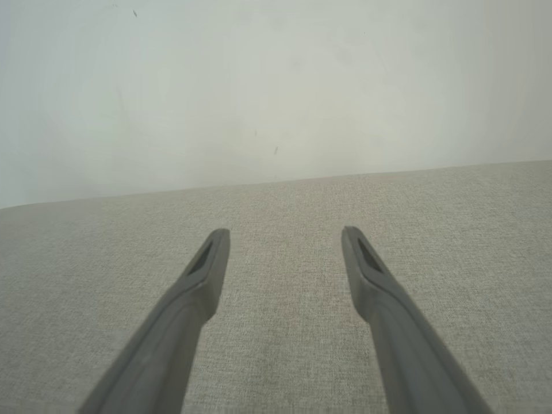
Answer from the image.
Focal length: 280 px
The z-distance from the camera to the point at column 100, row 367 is 17.2 centimeters.
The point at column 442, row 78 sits 42.2 centimeters from the camera.
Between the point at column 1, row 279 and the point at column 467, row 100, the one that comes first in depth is the point at column 1, row 279.
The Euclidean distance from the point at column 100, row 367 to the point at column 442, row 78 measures 53.1 centimeters.
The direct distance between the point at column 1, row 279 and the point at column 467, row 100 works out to 63.2 centimeters.
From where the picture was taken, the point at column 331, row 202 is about 30.0 centimeters away.
